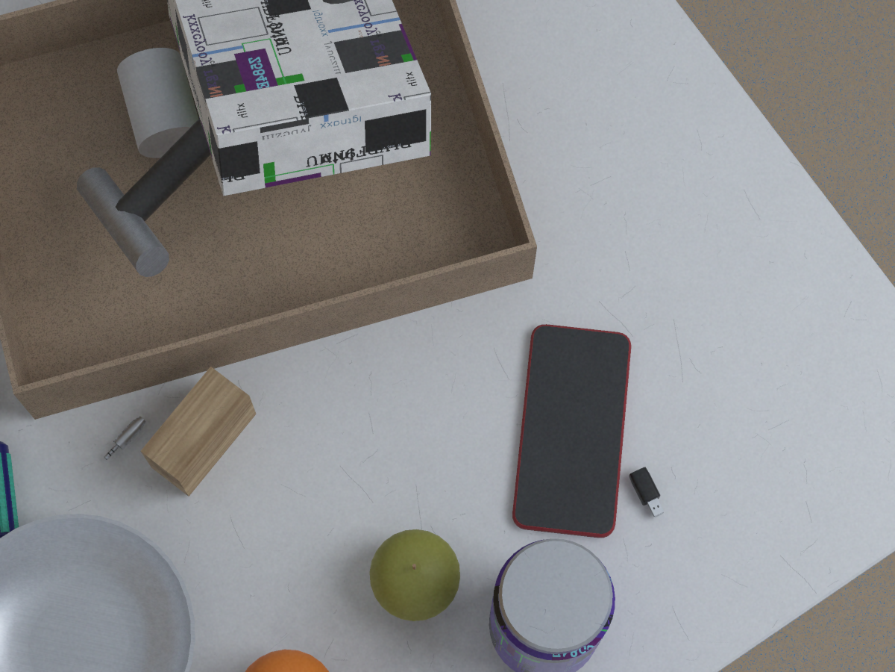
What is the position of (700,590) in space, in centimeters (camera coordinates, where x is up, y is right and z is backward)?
(-19.0, 18.9, -140.4)

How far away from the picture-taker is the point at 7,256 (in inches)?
58.10

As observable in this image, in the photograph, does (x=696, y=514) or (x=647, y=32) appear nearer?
(x=696, y=514)

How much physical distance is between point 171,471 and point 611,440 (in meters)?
0.331

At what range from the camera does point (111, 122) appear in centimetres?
150.9

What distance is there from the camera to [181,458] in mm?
1376

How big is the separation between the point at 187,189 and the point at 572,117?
314mm

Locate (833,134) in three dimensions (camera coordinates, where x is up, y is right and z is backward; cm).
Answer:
(25.5, 49.0, -238.6)

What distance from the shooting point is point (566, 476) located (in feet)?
4.661

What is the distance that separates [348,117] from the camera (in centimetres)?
132.1

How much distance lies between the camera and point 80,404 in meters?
1.439

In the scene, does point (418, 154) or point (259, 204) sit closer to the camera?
point (418, 154)

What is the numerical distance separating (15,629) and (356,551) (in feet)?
0.848

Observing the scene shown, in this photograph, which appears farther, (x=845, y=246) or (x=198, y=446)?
(x=845, y=246)

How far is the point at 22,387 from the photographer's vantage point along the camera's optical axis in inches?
53.95

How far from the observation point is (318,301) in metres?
1.466

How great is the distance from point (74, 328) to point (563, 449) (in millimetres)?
390
